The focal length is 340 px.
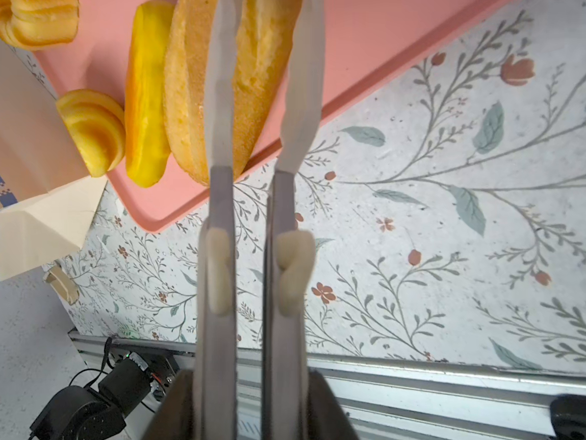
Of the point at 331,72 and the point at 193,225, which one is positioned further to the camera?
the point at 193,225

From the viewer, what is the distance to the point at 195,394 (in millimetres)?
79

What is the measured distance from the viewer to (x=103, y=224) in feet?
1.379

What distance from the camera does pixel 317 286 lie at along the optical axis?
0.911ft

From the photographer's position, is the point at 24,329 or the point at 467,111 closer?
the point at 467,111

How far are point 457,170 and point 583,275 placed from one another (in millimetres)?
73

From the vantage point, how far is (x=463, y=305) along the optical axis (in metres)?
0.225

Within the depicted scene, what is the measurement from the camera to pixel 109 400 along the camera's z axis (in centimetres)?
46.3

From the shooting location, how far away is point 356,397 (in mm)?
311

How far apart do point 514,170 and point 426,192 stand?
41mm

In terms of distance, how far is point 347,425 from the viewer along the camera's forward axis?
2.99 inches

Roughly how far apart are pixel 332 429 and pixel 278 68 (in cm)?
14.0

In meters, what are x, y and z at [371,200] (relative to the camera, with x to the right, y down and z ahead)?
(0.047, -0.013, 0.222)

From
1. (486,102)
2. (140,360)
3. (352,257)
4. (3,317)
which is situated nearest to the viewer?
(486,102)

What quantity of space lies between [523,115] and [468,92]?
2.5 cm

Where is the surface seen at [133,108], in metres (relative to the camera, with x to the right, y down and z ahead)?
(-0.112, -0.073, 0.223)

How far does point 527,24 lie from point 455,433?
0.250 meters

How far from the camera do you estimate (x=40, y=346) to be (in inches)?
26.59

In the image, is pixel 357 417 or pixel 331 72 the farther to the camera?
pixel 357 417

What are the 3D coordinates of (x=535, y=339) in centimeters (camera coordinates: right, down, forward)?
(13.2, 6.0, 21.2)

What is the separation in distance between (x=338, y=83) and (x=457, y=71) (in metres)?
0.058

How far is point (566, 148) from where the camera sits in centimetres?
16.6

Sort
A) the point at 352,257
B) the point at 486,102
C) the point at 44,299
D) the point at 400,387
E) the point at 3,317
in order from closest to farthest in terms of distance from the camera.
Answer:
the point at 486,102
the point at 352,257
the point at 400,387
the point at 3,317
the point at 44,299
